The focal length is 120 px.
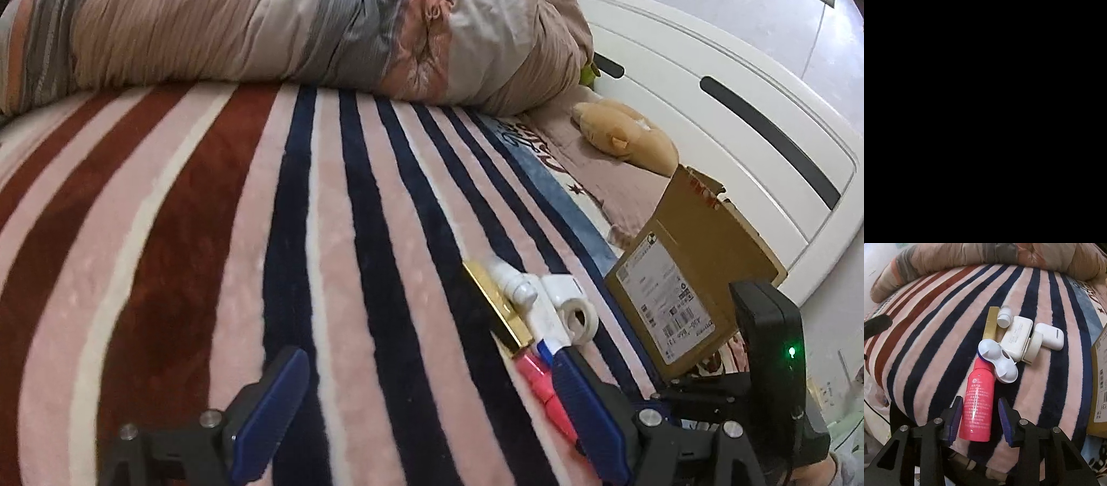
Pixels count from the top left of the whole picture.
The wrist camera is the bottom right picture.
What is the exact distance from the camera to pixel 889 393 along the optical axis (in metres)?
0.165

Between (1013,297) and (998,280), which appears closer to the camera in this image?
(1013,297)

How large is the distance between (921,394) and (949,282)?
0.402 m

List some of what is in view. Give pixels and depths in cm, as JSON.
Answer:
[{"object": "small white jar", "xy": [1004, 318], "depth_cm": 15.9}, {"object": "pink bottle", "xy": [978, 404], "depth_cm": 10.8}, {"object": "striped blanket", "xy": [919, 347], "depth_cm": 19.2}, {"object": "gold bar-shaped box", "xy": [990, 323], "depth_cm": 17.6}, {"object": "tape roll", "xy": [1034, 344], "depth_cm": 12.3}, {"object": "white two-cup holder", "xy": [998, 360], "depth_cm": 13.2}]

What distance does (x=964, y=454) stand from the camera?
10.9cm

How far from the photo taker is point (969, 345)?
17.9 cm

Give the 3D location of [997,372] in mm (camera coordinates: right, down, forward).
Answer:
(14, 9, 128)

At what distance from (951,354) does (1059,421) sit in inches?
7.22

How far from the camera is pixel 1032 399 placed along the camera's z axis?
0.129m

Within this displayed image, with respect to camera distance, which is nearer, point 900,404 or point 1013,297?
point 900,404

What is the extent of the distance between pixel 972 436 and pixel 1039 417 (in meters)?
0.082

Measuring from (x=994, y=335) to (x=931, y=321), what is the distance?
0.155 m

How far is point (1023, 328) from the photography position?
16.5cm

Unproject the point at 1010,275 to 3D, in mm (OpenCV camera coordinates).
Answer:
(93, -315, 309)

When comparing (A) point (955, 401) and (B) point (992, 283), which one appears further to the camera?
(B) point (992, 283)

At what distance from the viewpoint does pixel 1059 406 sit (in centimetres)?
11.8

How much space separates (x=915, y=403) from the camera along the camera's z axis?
146 mm

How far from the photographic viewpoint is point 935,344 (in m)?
0.190
